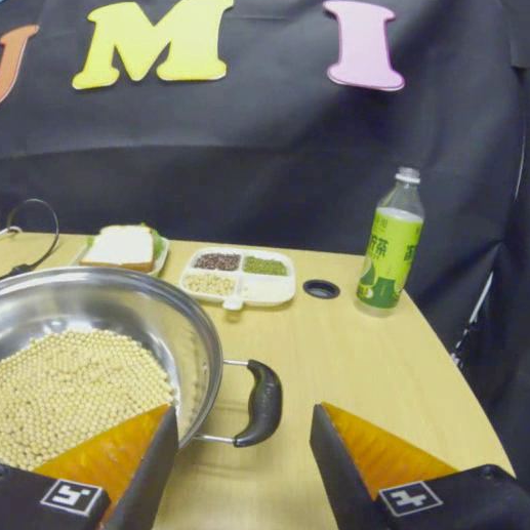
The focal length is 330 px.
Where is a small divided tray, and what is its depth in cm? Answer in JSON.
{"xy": [219, 282], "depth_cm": 47.3}
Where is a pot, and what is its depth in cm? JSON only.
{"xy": [32, 304], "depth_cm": 29.2}
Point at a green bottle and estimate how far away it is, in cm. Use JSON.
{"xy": [397, 226], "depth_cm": 36.9}
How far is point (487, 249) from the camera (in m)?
0.706
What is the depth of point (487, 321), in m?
0.729
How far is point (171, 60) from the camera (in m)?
0.570
